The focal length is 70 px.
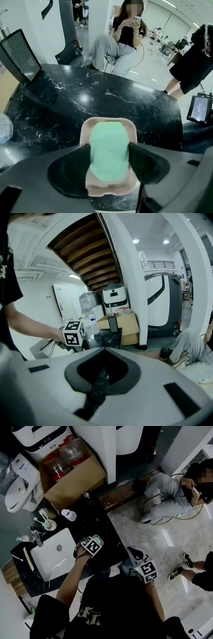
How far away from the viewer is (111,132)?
91 millimetres

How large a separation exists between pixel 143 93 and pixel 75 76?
0.545 feet

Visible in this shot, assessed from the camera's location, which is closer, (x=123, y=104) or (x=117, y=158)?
(x=117, y=158)

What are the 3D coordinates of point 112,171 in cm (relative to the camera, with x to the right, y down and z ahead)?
(0.8, 8.2, 7.2)

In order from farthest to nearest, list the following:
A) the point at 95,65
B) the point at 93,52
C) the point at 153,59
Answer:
the point at 153,59 > the point at 95,65 > the point at 93,52

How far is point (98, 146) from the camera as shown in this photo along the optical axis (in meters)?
0.08

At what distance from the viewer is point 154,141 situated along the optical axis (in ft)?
0.38

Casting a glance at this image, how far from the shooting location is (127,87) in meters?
0.16

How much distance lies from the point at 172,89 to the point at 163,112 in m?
1.32

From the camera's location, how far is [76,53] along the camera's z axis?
37.89 inches

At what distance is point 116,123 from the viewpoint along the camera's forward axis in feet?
0.32

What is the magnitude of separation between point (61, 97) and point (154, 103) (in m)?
0.20

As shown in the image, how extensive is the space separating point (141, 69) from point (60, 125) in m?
2.18

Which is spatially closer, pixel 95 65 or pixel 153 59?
pixel 95 65

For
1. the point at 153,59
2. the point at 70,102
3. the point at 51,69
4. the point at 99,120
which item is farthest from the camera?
the point at 153,59

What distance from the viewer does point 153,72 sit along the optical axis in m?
1.75

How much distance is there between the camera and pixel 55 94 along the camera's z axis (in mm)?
133

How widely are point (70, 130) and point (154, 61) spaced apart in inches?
121.20

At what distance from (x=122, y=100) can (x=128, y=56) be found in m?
0.87

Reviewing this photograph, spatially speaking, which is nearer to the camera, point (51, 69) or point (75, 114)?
point (75, 114)

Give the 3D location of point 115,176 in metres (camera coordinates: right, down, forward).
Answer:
(0.011, 0.089, 0.069)

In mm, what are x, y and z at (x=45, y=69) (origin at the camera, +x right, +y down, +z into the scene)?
(-173, -105, 159)

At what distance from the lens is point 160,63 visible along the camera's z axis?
2.07 meters
